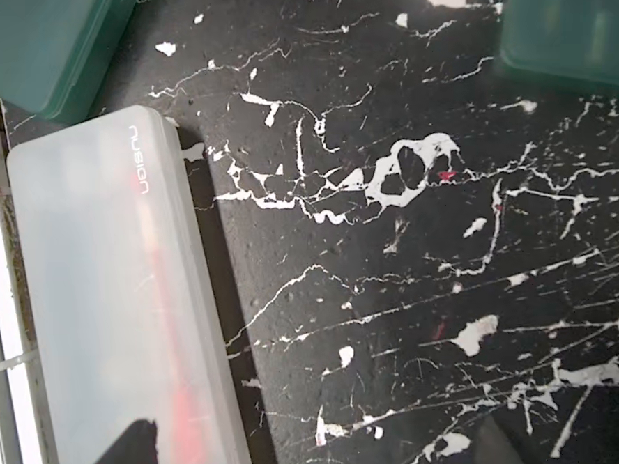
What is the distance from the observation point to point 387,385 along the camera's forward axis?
0.664 feet

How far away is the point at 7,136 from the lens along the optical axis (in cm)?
22.6

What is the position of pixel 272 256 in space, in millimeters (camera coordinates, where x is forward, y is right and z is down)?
(208, -16, 9)

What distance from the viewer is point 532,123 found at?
19.3 centimetres

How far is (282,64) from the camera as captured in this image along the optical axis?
0.21 metres

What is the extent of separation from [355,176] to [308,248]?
0.04 meters

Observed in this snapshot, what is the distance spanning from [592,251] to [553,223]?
0.02 metres

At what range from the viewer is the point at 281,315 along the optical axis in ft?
0.68

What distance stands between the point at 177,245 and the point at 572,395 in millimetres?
167

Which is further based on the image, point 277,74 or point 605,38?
point 277,74

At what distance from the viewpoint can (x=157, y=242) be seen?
0.625 feet

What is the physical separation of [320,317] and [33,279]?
12.0cm

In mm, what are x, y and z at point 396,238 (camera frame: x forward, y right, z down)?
(201, 37, 2)

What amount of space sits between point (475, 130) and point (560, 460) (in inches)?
5.00

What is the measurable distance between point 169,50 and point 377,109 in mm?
101

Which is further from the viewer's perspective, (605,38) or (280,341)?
(280,341)

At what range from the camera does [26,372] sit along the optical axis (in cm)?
22.4

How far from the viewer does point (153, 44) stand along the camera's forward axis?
21.5 centimetres

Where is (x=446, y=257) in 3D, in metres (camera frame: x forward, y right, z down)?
(0.199, 0.058, 0.009)

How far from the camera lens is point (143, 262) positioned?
7.53 inches
